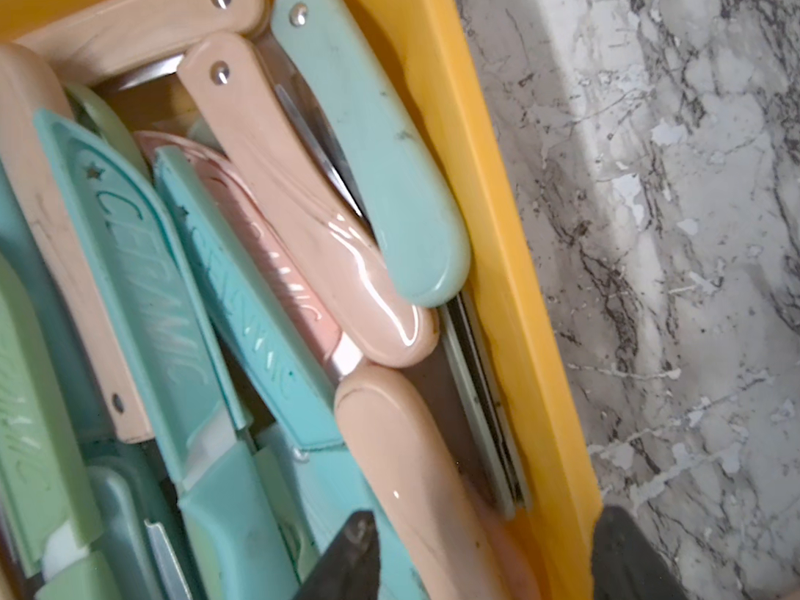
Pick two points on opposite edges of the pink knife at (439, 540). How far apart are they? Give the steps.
True size: about 2.0 cm
Edge pixels: (409, 555), (481, 520)
Apparent size = sqrt((481 - 409)^2 + (555 - 520)^2) = 80 px
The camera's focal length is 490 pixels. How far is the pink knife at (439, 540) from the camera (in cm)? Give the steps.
Distance from the camera = focal length * true size / apparent size = 490 * 2.0 / 80 = 12.2 cm
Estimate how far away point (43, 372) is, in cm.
11.7
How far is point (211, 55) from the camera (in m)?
0.132
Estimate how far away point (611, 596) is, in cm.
8.3
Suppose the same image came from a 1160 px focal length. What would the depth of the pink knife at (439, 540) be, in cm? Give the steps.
Distance from the camera = focal length * true size / apparent size = 1160 * 2.0 / 80 = 29.0 cm
